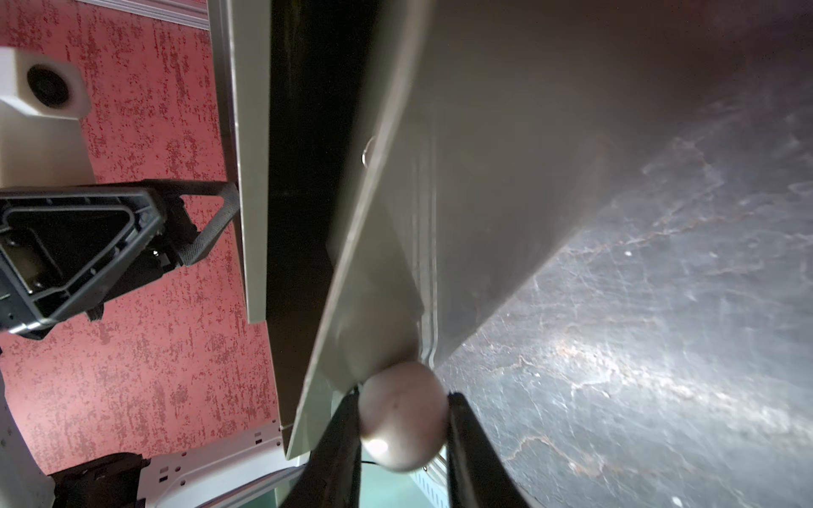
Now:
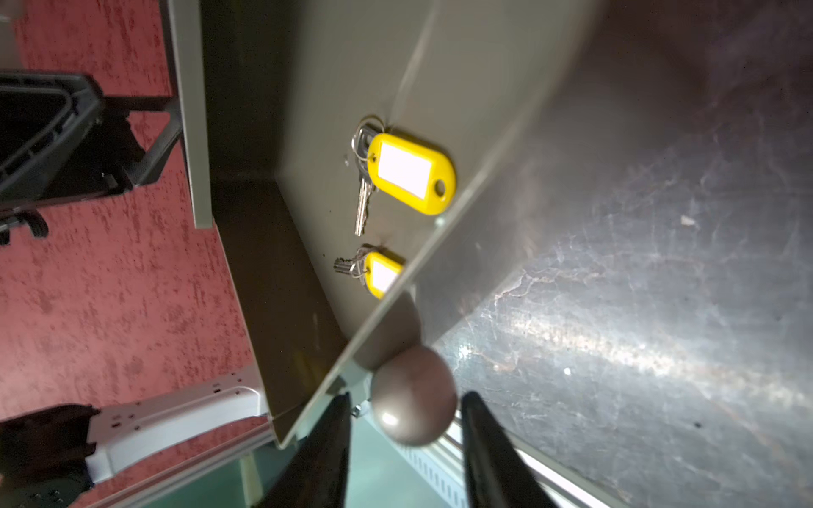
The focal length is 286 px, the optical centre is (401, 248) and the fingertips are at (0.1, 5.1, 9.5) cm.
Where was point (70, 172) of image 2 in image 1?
[128, 274]
